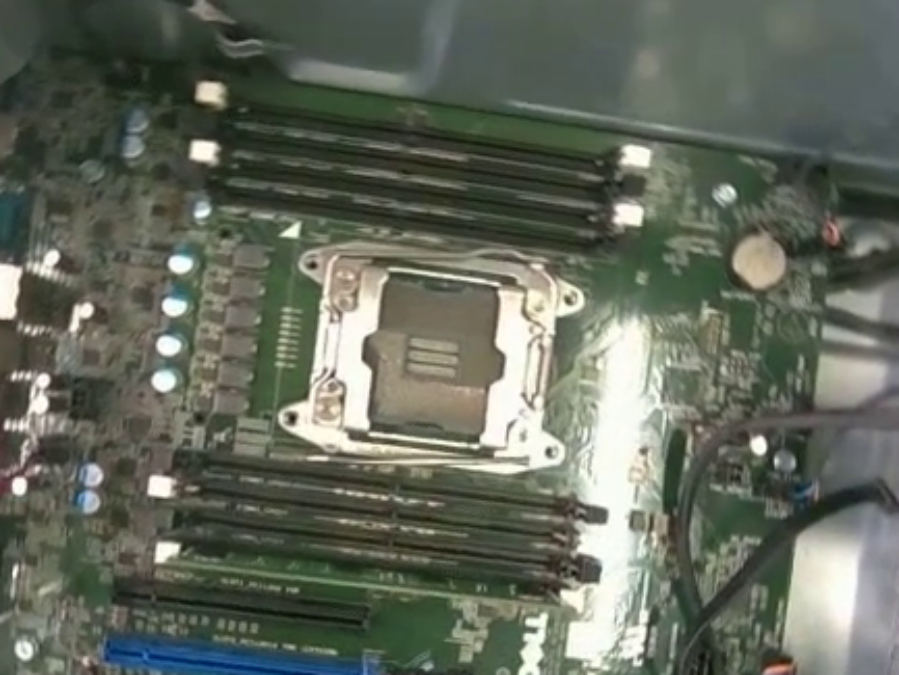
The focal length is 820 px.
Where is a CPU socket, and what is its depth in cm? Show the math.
Position in the image: (432, 339)
Opposite edges: (317, 342), (548, 371)
Span in the image = sqrt((548 - 317)^2 + (371 - 342)^2) = 233 px
Real span: about 8.3 cm
Depth = focal length * real span / span in the image = 820 * 8.3 / 233 = 29.2 cm
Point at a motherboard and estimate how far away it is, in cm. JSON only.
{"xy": [349, 376], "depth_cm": 28.9}
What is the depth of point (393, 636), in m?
0.295
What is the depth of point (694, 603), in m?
0.291
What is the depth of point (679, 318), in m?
0.301
